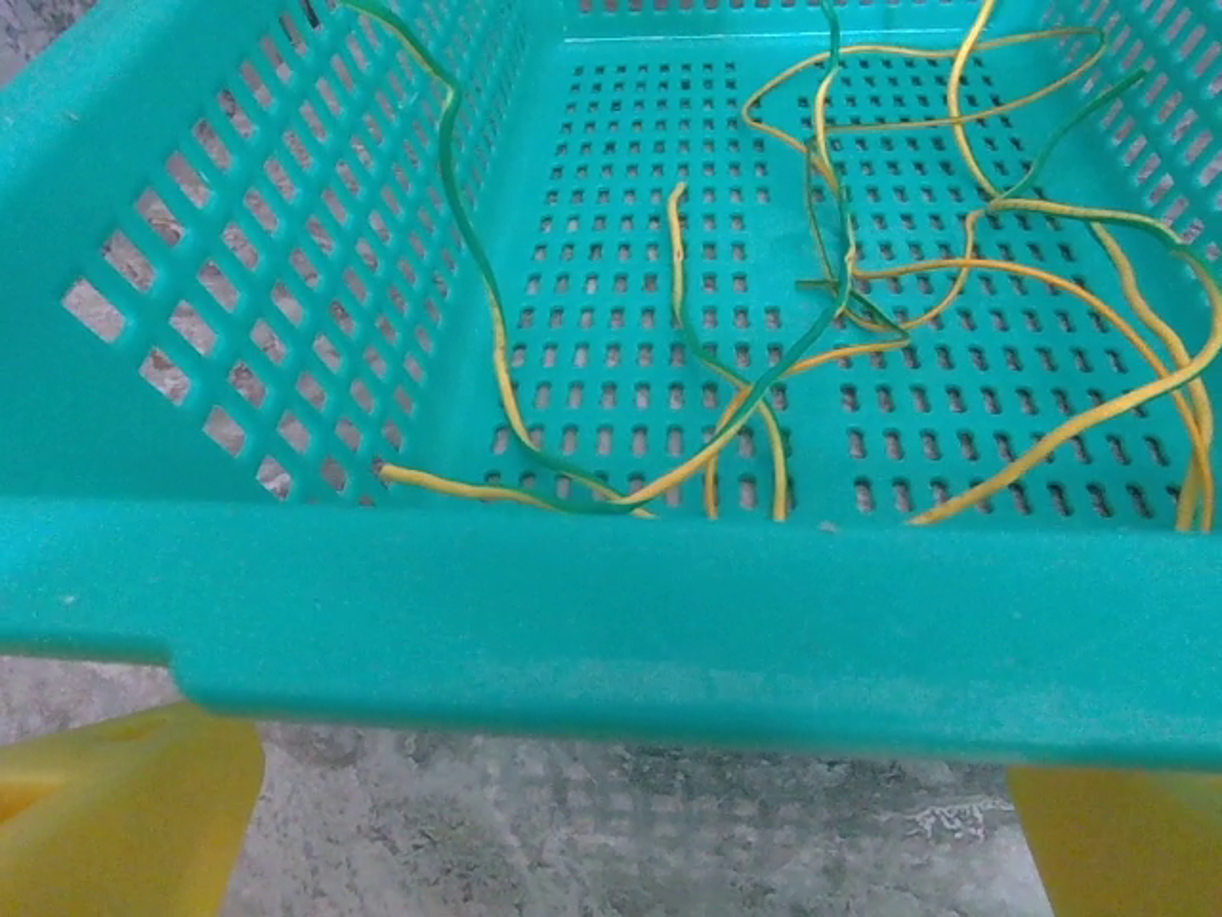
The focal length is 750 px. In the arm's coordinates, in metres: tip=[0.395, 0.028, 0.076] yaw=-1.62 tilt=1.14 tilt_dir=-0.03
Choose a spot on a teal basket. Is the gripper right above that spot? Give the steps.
Teal basket: pixel (243, 314)
Going straight down, the gripper lands at: (630, 741)
Error right in the image ≈ -0.068 m
Error up in the image ≈ 0.071 m
Image right, in the arm's axes = (cos(yaw), sin(yaw)) = (cos(-1.62), sin(-1.62)) = (-0.049, -0.999)
Image up, in the arm's axes = (-sin(yaw), cos(yaw)) = (0.999, -0.049)
Move = error right · image right + error up · image up = -0.068 · (-0.049, -0.999) + 0.071 · (0.999, -0.049) = (0.074, 0.064) m
Goal = tip + move = (0.395, 0.028) + (0.074, 0.064) = (0.469, 0.092) m
Length of the move = √(0.074² + 0.064²) = 0.098 m
Lined up (within 0.02 m)? 0.098 ≥ 0.02, so no
